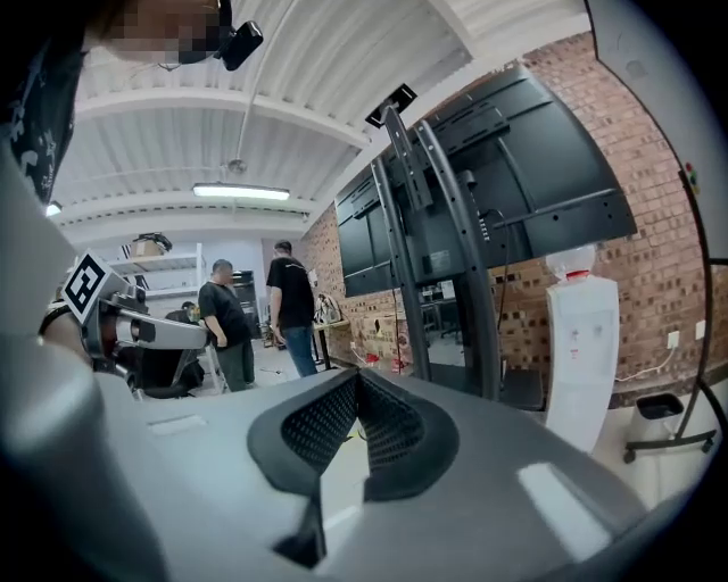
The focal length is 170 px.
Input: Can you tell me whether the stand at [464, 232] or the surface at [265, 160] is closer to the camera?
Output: The stand at [464, 232].
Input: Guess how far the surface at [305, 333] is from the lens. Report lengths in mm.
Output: About 1369 mm.
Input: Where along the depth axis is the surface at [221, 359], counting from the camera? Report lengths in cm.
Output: About 130.5 cm.
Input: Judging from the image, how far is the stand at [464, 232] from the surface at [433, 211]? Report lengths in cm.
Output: About 17.4 cm.
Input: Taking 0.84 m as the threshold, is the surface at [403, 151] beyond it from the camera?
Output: No.
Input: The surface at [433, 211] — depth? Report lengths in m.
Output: About 0.492 m.
